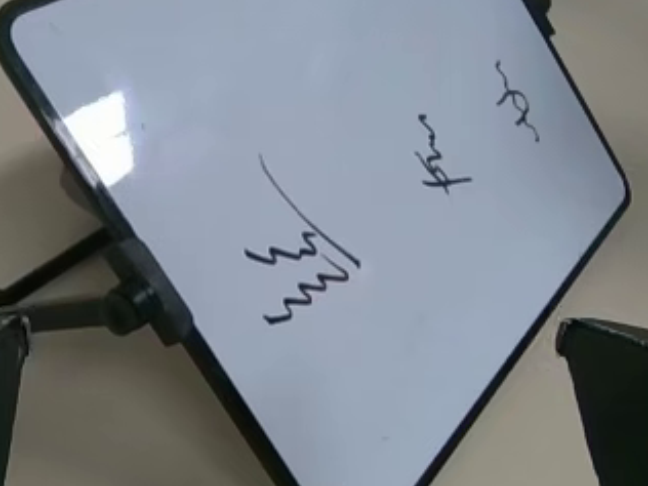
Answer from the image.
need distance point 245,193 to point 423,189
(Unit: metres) 0.068 metres.
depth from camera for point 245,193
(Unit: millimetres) 194 millimetres.
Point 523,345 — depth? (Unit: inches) 10.0 inches.
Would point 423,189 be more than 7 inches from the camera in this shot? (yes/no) Yes.
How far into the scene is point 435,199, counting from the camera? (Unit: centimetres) 24.4 centimetres.
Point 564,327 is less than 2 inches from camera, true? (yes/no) No.
